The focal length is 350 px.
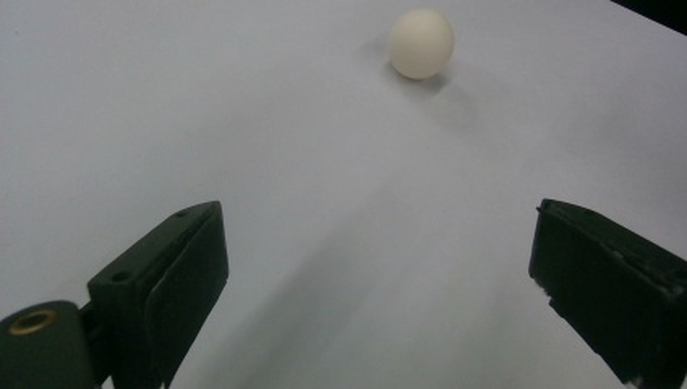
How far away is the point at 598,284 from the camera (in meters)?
0.060

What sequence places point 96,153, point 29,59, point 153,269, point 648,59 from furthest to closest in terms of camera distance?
point 648,59 > point 29,59 > point 96,153 > point 153,269

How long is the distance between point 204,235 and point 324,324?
0.242ft

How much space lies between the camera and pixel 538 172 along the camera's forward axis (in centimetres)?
19.7

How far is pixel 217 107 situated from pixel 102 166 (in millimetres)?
62

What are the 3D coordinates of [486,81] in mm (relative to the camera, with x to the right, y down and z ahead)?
(97, -75, 235)

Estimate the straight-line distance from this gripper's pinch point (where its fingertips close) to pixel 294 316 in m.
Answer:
0.056

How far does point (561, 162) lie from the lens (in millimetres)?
204

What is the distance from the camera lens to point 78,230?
142mm

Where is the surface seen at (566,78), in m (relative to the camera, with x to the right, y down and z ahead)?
(0.162, -0.083, 0.251)

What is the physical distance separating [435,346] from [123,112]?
184mm

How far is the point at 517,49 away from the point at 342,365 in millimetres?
255

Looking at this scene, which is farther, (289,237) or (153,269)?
(289,237)

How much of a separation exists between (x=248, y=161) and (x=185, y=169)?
2.9cm

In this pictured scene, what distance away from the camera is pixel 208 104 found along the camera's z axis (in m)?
0.189

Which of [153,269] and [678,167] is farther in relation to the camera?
[678,167]

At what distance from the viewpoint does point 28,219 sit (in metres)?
0.142

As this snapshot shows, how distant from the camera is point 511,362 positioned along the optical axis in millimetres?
139

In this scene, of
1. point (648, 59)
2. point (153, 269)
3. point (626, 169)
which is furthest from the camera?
point (648, 59)

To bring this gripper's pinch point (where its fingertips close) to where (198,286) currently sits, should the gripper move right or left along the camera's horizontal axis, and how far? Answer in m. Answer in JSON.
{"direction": "left", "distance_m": 0.043}

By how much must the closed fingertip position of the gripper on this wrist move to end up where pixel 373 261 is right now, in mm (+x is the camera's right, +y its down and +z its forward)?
(3, 23, 41)

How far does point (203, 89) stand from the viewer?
0.194m

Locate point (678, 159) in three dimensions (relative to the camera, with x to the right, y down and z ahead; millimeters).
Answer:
(213, -22, 221)

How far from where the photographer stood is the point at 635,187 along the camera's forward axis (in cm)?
20.3

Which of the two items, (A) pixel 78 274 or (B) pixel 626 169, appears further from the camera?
(B) pixel 626 169

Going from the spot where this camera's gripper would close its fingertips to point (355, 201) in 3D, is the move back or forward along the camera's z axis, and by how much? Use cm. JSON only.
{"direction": "forward", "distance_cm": 5.7}

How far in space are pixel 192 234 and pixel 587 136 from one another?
0.241m
